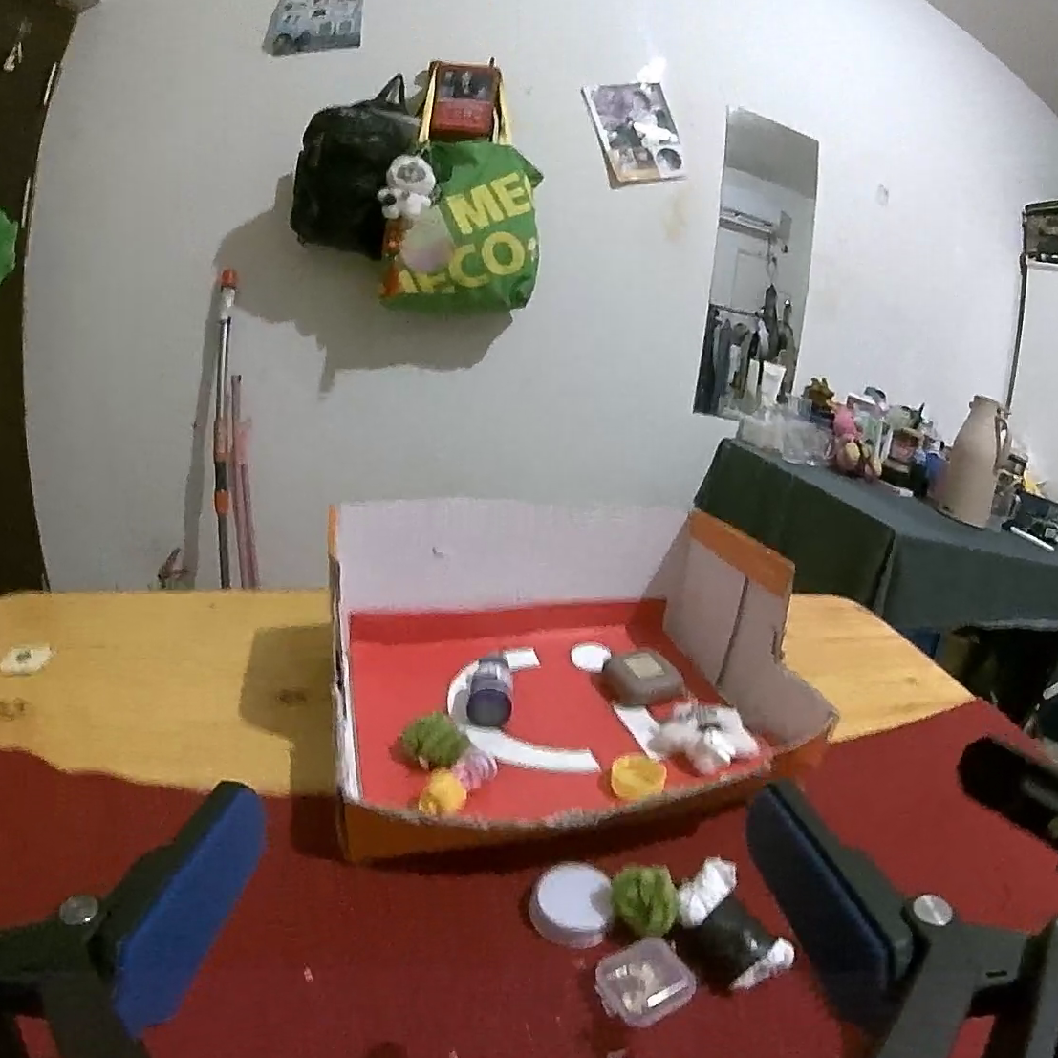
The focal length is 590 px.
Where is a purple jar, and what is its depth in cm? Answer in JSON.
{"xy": [489, 695], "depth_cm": 34.5}
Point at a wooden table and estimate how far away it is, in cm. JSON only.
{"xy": [119, 661], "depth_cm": 37.8}
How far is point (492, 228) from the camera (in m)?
0.95
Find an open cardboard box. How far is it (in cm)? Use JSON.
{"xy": [399, 830], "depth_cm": 23.7}
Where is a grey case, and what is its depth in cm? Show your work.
Location: (642, 675)
Opposite edges: (603, 684), (678, 673)
Apparent size = sqrt((678 - 603)**2 + (684 - 673)**2) = 76 px
True size ~ 5.3 cm
Depth = focal length * true size / apparent size = 590 * 5.3 / 76 = 41.1 cm
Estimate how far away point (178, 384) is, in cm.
112.7
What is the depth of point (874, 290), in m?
1.20
